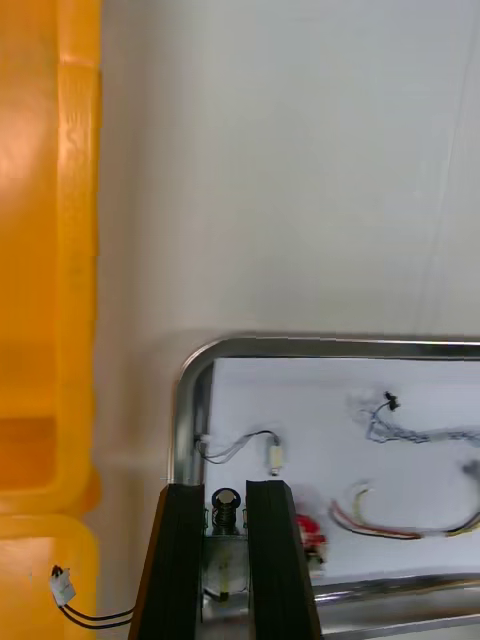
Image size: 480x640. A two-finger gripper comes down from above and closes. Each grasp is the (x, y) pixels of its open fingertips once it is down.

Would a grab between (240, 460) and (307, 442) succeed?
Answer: Yes

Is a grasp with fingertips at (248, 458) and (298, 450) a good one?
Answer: Yes

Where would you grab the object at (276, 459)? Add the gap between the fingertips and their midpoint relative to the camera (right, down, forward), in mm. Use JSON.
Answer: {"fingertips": [[253, 459], [293, 454]], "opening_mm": 31, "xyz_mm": [33, 110, 293]}

